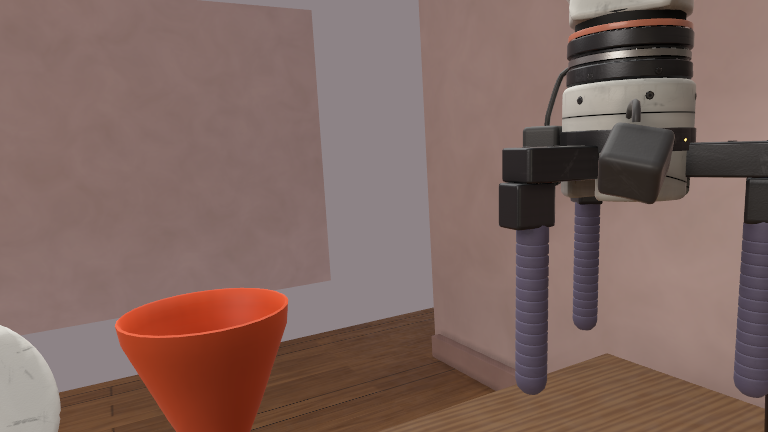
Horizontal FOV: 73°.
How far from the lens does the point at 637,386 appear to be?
40.14 inches

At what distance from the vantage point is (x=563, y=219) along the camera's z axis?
2233 mm

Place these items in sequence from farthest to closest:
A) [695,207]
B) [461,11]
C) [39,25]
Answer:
1. [39,25]
2. [461,11]
3. [695,207]

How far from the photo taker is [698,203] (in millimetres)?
1719

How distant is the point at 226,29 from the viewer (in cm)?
469.1

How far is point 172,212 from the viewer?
457.9cm

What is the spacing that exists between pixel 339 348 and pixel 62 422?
155.6cm

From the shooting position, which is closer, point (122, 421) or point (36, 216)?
point (122, 421)

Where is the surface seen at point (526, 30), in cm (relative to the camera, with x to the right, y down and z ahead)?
(63.4, -82.6, 230.4)

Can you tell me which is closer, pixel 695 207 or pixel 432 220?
pixel 695 207

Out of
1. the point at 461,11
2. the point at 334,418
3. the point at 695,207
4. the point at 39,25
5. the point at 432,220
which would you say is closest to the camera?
the point at 695,207

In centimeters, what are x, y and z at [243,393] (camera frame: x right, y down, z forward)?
(-10.0, 12.7, 37.0)

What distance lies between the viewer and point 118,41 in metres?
4.29

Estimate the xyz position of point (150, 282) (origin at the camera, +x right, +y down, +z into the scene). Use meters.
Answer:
(-2.044, 0.582, 4.533)

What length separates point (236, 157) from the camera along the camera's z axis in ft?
15.79

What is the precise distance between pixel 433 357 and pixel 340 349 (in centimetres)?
62.9

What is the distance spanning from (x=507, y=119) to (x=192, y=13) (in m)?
3.35

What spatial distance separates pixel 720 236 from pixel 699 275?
154 millimetres

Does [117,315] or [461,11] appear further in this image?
[117,315]

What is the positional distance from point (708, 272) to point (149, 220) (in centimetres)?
417.4

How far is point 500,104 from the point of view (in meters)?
2.50

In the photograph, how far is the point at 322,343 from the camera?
3.52 metres

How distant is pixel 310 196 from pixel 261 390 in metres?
4.85
